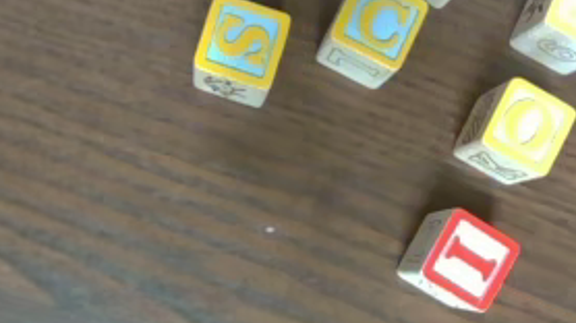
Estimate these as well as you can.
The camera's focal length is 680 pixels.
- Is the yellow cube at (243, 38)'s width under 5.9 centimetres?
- Yes
